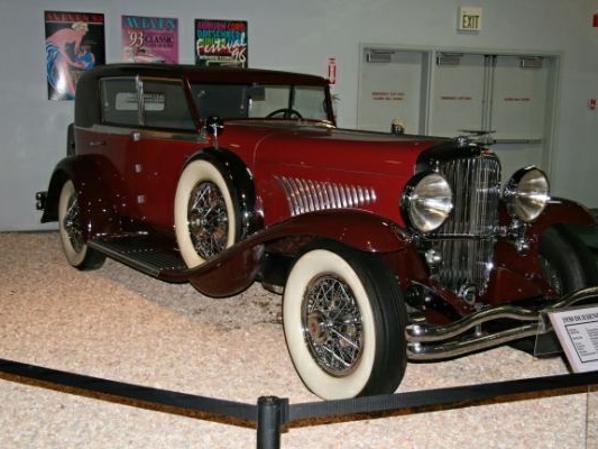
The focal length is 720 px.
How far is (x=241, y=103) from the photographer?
5.27m

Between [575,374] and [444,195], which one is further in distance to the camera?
[444,195]

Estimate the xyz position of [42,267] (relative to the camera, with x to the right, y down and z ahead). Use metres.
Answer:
(-2.22, 0.37, 6.31)

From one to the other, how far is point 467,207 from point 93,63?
18.1 ft

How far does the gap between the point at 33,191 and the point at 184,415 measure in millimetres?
5241

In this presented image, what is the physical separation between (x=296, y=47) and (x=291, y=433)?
6.03 metres

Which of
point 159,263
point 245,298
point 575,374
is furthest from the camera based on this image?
point 245,298

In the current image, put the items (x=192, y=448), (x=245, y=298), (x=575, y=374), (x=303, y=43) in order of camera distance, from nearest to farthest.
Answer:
1. (x=575, y=374)
2. (x=192, y=448)
3. (x=245, y=298)
4. (x=303, y=43)

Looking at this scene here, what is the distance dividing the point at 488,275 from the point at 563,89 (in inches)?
265

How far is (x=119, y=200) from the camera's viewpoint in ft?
18.3

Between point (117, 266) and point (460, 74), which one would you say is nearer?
point (117, 266)

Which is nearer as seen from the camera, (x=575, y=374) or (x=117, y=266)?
(x=575, y=374)

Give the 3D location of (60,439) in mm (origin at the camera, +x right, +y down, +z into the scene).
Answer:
(-1053, 947, 3214)

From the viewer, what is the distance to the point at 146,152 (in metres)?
5.26

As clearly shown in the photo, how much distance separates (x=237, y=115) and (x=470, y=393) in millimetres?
3302

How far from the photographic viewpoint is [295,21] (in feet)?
27.8

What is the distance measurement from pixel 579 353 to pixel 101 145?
4.27 meters

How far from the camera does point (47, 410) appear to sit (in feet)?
11.6

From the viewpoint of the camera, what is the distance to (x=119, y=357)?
4161mm

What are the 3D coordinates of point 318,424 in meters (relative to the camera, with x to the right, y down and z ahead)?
(0.09, 0.95, 3.42)

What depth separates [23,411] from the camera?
3.51 meters

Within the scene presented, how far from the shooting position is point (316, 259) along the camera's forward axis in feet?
11.4

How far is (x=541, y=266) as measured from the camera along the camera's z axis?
4.11 metres
